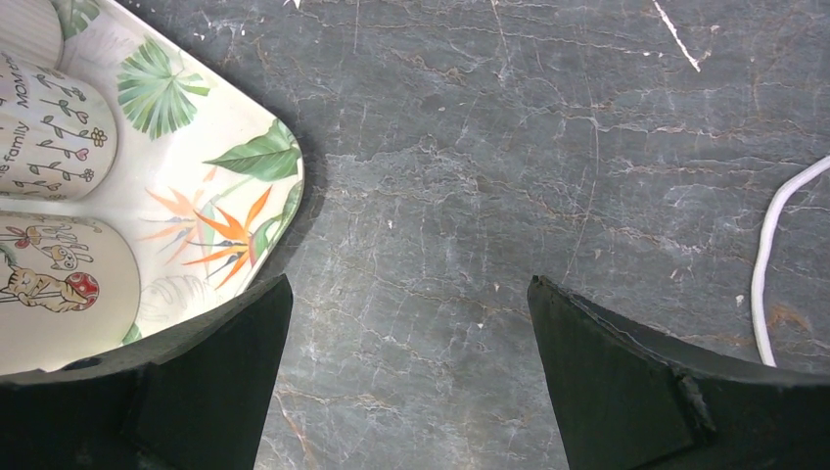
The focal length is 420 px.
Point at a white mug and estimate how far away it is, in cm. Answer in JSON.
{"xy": [70, 289], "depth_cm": 23.8}
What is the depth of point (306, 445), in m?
0.265
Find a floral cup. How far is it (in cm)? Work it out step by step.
Position in the image: (59, 141)
Edges: (58, 71), (58, 200)
Size in pixels = 200 − 71 = 129 px
Actual size ≈ 8.0 cm
Depth = focal length × actual size / size in pixels = 420 × 8.0 / 129 = 26.0 cm
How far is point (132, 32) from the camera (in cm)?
29.3
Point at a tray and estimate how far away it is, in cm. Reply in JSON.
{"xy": [197, 196], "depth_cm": 28.0}
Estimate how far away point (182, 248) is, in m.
0.281
